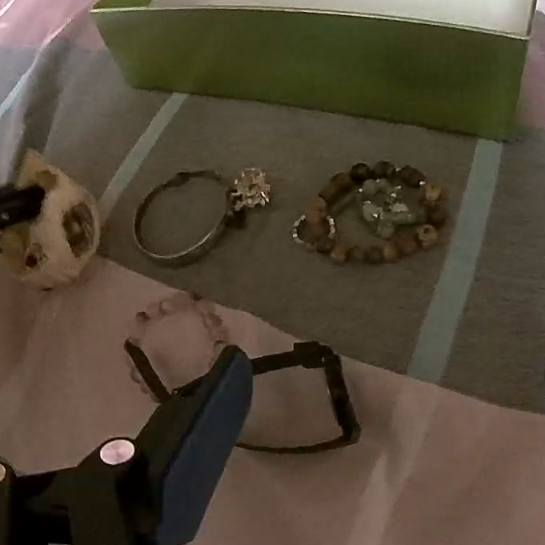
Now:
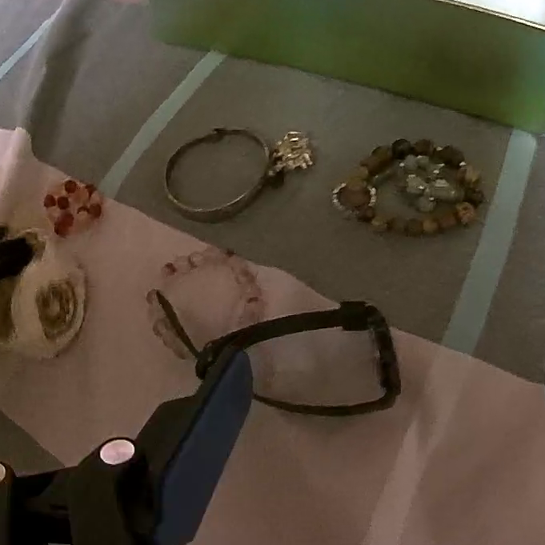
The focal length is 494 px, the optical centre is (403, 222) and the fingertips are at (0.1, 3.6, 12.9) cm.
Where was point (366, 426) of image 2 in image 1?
[334, 463]
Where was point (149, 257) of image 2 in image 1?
[123, 306]
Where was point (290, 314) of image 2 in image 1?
[255, 355]
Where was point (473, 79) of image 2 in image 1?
[432, 91]
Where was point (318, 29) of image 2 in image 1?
[274, 59]
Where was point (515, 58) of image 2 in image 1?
[471, 65]
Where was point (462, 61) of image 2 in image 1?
[419, 74]
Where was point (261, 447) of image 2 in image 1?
[238, 484]
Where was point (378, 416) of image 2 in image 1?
[345, 452]
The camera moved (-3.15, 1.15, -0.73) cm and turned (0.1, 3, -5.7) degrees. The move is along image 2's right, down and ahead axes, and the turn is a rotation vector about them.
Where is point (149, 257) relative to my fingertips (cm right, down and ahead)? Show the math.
Match in image 1: (123, 306)
Lens distortion: too large to triangulate
Depth ≈ 21.9 cm
Right of the camera ≈ -12.4 cm
Down from the camera ≈ 1.7 cm
Offset = (right, down, depth) - fingertips = (-12.4, 1.7, 21.9) - (0.1, 3.6, 12.9) = (-12.5, -1.9, 9.0) cm
Between the fingers? no
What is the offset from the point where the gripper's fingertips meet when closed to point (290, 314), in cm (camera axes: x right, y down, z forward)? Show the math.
Match in image 1: (255, 355)
Lens distortion: too large to triangulate
Depth ≈ 20.9 cm
Right of the camera ≈ -4.9 cm
Down from the camera ≈ 4.0 cm
Offset = (right, down, depth) - fingertips = (-4.9, 4.0, 20.9) - (0.1, 3.6, 12.9) = (-5.0, 0.4, 8.0) cm
Between the fingers? no
